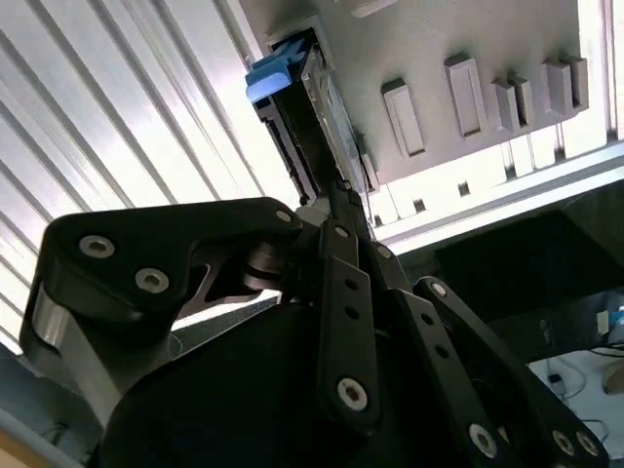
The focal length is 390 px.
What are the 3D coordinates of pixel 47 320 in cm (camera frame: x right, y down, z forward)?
(-5.3, 1.8, 7.7)

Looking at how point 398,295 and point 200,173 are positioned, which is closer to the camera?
point 398,295

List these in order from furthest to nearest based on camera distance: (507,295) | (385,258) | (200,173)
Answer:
(507,295), (200,173), (385,258)

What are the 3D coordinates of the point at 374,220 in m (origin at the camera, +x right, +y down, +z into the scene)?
(0.058, -0.010, 0.352)

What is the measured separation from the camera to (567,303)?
966 millimetres

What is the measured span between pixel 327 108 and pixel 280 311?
0.115 m

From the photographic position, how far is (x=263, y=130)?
12.21 inches

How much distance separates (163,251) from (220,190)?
0.266m

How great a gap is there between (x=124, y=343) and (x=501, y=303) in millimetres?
1152

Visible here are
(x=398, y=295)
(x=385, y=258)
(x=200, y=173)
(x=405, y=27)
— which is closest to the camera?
(x=398, y=295)

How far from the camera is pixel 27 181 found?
1.112ft

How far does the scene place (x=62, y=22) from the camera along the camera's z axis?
0.895 ft

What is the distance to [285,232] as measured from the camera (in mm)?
108

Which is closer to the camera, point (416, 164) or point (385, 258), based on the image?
point (385, 258)

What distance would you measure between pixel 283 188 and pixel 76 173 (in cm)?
18.1

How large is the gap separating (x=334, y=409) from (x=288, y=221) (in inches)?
2.40

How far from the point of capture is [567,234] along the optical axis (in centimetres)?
112.3

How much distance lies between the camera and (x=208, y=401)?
0.200ft

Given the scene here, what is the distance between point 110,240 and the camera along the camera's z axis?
0.077 meters

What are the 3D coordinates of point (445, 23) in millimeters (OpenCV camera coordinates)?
(91, -141, 259)

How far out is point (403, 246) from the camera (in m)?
0.363

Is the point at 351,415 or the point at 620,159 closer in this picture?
the point at 351,415

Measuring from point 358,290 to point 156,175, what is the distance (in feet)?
0.947
